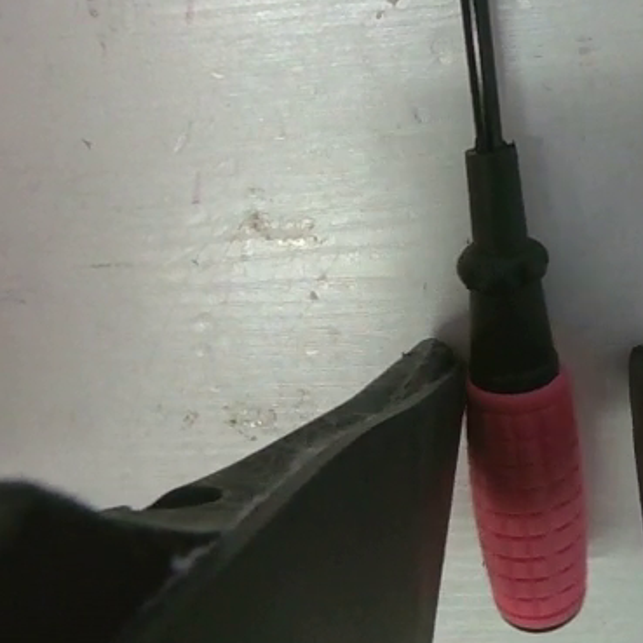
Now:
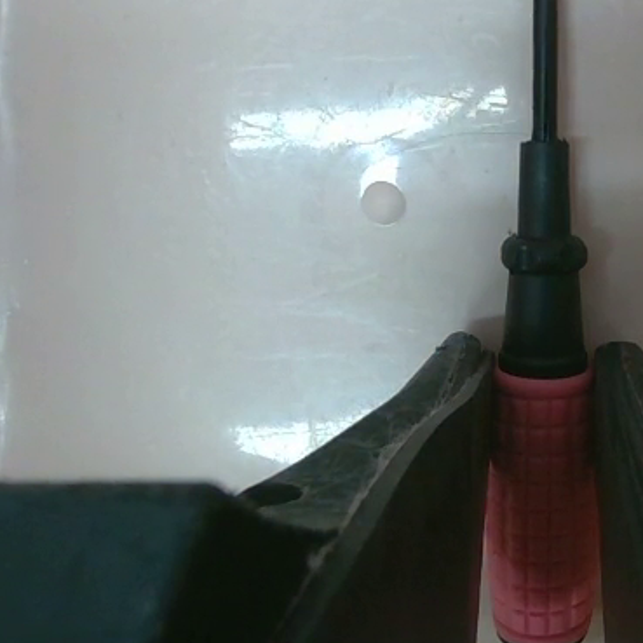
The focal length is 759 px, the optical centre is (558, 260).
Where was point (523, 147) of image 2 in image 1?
moved
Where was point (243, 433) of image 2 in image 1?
out of view
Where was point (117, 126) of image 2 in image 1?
out of view
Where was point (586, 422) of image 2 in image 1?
moved
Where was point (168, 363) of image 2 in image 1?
out of view
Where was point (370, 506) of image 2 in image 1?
on the gripper
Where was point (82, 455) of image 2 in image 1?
out of view
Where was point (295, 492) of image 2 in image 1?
on the gripper
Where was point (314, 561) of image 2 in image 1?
on the gripper
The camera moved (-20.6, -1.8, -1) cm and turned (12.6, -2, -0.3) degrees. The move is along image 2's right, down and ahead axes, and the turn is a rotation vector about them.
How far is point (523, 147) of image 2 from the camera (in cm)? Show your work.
In image 1: it moved, so can't triangulate
Depth ≈ 13.4 cm
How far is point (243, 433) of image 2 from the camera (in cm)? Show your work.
In image 1: out of view, so can't triangulate
Depth ≈ 15.1 cm
